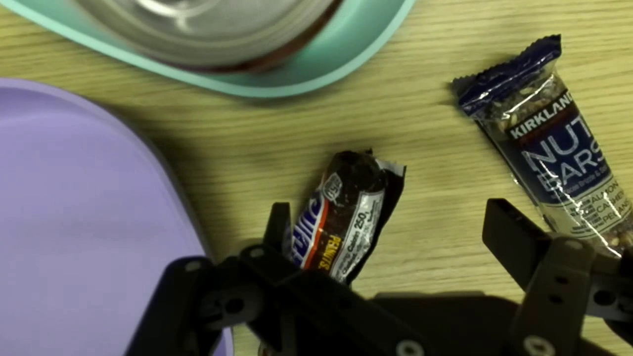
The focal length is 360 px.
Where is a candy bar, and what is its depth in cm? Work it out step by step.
Location: (340, 213)
Opposite edges: (310, 195), (380, 231)
Size in the image = sqrt((380 - 310)**2 + (231 - 195)**2) = 79 px
True size ~ 3.4 cm
Distance from the camera = focal length * true size / size in the image = 360 * 3.4 / 79 = 15.5 cm
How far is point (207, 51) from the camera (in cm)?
15.5
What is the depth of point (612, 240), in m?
0.170
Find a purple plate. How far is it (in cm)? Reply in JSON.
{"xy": [83, 213], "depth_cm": 17.2}
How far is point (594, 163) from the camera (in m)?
0.159
